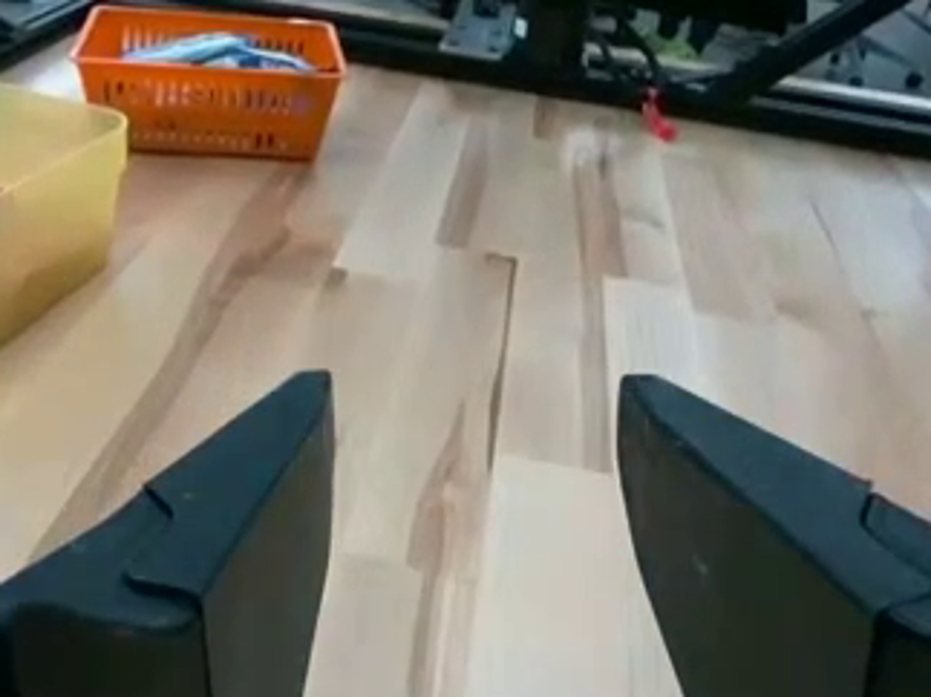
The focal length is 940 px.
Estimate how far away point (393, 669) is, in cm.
25.5
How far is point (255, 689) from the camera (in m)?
0.070
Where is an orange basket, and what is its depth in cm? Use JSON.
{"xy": [208, 70], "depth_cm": 51.1}
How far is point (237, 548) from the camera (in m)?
0.065
